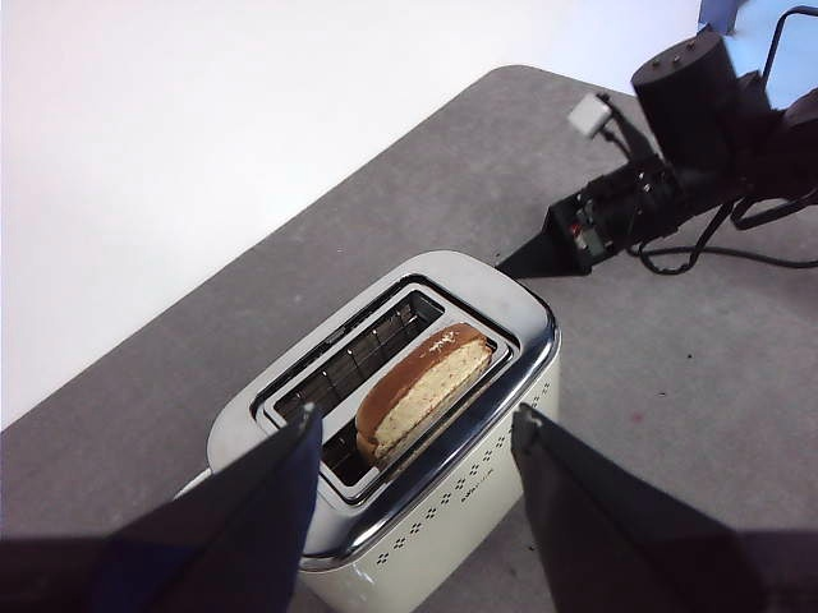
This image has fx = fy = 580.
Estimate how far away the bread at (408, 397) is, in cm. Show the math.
Real span: about 10.7 cm
Endpoints: (356, 445), (481, 333)
Apparent span = sqrt((481 - 356)^2 + (445 - 333)^2) = 168 px
Distance = focal length * real span / apparent span = 580 * 10.7 / 168 = 36.9 cm
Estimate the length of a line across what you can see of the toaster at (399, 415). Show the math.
Real span: about 22.0 cm
Endpoints: (320, 326), (496, 524)
Apparent span = sqrt((496 - 320)^2 + (524 - 326)^2) = 265 px
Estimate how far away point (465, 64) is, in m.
0.942
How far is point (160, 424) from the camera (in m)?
0.642
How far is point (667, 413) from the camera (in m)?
0.549
